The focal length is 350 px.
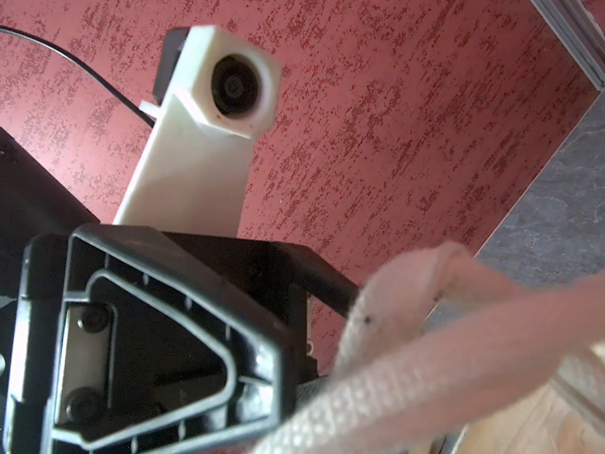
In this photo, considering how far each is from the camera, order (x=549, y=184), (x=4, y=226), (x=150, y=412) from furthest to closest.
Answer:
(x=549, y=184) → (x=4, y=226) → (x=150, y=412)

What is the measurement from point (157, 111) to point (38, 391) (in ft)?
0.307

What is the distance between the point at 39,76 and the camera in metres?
0.488

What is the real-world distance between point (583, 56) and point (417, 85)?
0.939 ft

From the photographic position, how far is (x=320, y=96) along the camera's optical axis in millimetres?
529

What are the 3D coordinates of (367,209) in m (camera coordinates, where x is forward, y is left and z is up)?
(0.598, -0.113, 0.029)

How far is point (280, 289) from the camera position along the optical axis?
146 mm

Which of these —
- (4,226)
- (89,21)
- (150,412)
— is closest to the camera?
(150,412)

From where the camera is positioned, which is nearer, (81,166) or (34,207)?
(34,207)

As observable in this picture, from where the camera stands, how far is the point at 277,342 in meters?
0.067

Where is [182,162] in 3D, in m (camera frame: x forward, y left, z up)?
(0.143, 0.045, 0.023)

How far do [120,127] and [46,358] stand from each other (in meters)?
0.470

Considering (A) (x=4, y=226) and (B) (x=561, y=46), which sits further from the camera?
(B) (x=561, y=46)

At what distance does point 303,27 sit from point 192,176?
0.430m

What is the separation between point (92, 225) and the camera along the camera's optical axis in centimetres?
10.8

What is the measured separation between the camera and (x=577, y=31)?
0.511 metres

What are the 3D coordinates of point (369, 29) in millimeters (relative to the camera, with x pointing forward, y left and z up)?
(506, -100, 269)

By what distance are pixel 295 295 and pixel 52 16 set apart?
0.516 m

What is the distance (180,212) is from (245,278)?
1.41 inches

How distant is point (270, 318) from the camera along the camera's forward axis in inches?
2.97

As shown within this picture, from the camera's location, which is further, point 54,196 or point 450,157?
point 450,157

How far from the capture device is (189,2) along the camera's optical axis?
1.560ft

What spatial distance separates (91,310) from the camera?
103 mm
